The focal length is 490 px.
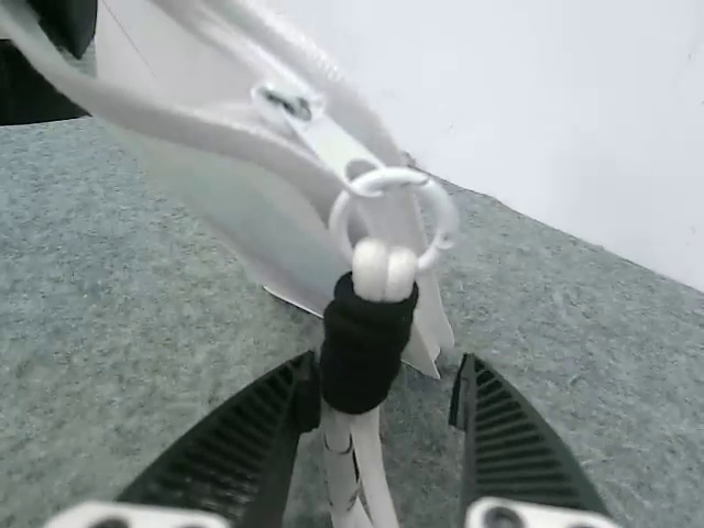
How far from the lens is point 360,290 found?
0.380 ft

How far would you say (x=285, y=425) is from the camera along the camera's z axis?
10.3 centimetres

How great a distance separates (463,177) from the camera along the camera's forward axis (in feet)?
1.54

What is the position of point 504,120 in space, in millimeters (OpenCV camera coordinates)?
(122, -124, 428)

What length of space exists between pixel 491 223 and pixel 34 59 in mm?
349

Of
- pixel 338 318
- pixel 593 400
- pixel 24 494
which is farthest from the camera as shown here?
pixel 593 400

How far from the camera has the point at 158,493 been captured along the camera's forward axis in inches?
3.02

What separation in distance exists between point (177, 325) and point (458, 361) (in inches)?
6.12

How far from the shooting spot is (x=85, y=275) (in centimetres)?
29.9

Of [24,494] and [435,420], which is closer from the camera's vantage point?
[24,494]

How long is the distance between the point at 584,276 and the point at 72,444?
326mm

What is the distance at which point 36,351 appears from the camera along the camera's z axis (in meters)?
0.24

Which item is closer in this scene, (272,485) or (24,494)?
(272,485)

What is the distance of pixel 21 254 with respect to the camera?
0.31 m

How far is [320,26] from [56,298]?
15.86 inches

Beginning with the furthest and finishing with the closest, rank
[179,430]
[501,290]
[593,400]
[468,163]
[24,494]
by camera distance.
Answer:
[468,163]
[501,290]
[593,400]
[179,430]
[24,494]

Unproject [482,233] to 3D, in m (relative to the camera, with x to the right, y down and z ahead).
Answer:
(0.096, -0.025, 0.399)

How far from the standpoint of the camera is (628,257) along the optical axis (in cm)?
38.7

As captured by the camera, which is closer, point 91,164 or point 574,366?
point 574,366

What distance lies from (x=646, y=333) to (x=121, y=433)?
298mm

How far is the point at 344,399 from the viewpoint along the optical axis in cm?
12.0

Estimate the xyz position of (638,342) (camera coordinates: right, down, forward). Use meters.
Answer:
(0.168, 0.048, 0.304)

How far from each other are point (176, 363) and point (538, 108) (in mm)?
334
